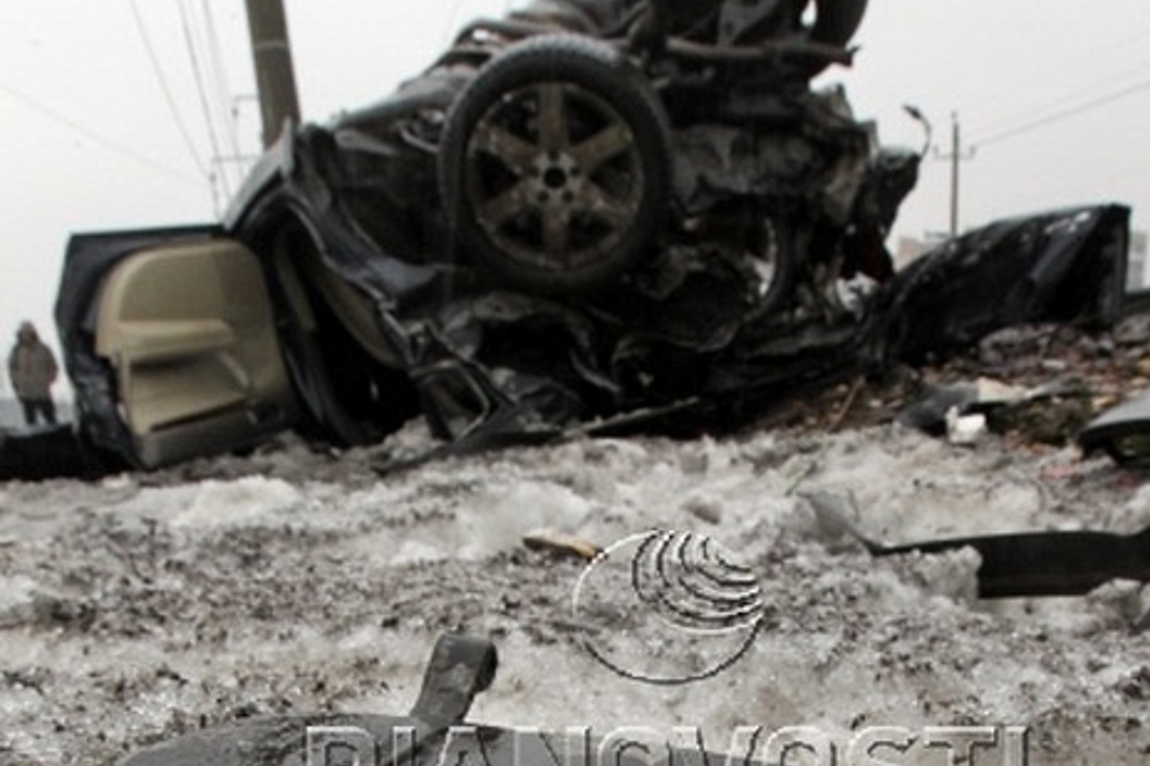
Ignore everything else; how wide is the car wheel at column 556, row 164?
1) 1.44 metres
2) 2.91 metres
3) 5.87 metres
4) 0.72 metres
4

The black plastic fragment at column 1094, row 556 and the car wheel at column 556, row 164: which is further from the camera?
1) the car wheel
2) the black plastic fragment
1

